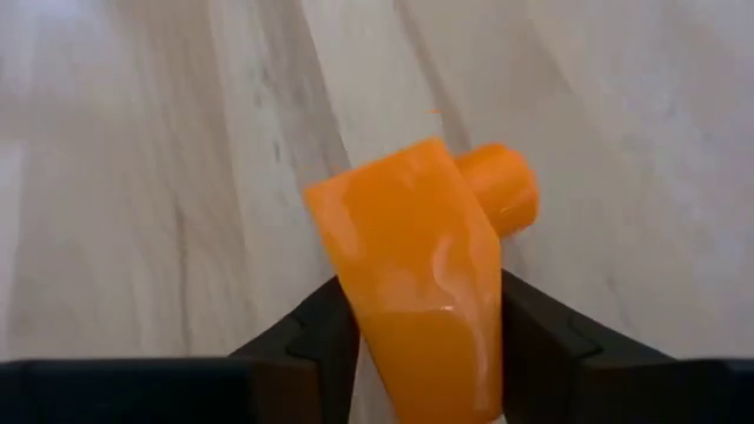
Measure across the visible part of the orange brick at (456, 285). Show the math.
True size ≈ 6.0 cm
Opposite edges: (403, 151), (501, 395)
Size in pixels = √((501 − 403)² + (395 − 151)²) = 263 px
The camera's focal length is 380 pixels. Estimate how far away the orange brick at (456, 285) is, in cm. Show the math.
Distance = focal length × true size ÷ size in pixels = 380 × 6.0 ÷ 263 = 8.7 cm
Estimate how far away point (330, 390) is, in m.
0.07
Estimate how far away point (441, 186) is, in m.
0.09
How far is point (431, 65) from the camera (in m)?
0.16
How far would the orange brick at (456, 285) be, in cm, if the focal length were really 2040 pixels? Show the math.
Distance = focal length × true size ÷ size in pixels = 2040 × 6.0 ÷ 263 = 46.5 cm
